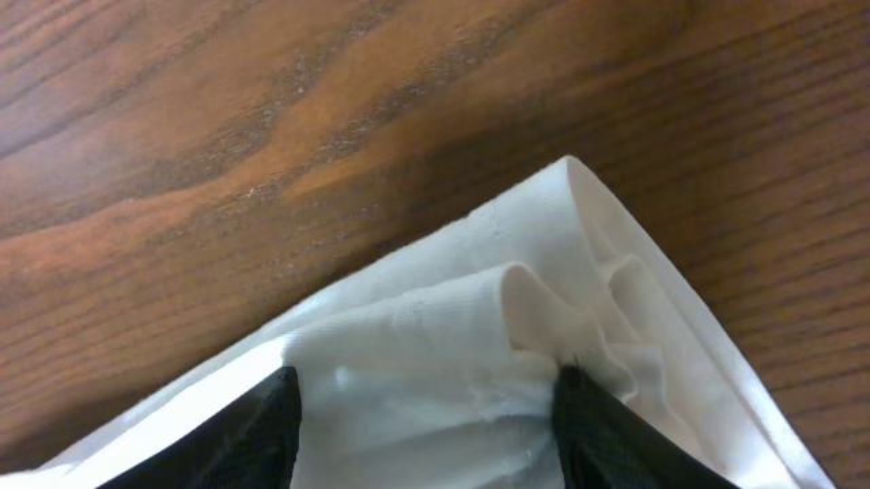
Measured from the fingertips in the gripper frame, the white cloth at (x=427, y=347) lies 1 millimeter left, 11 millimeters up and 5 millimeters forward.
